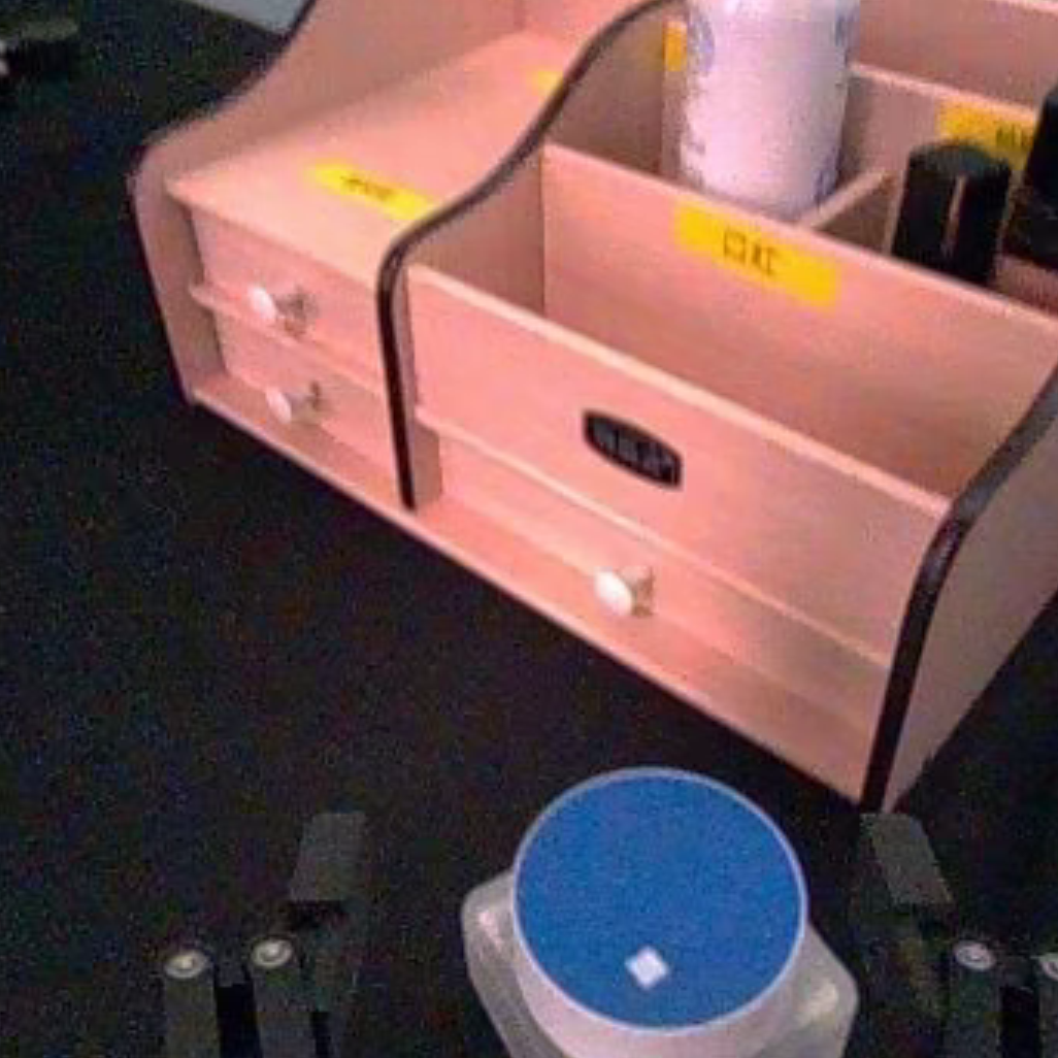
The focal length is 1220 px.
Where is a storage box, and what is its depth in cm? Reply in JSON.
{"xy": [799, 468], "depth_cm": 26.7}
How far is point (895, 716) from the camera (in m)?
0.265
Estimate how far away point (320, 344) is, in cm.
37.8
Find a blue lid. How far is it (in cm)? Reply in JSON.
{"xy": [663, 901], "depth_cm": 21.8}
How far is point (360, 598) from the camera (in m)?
0.357
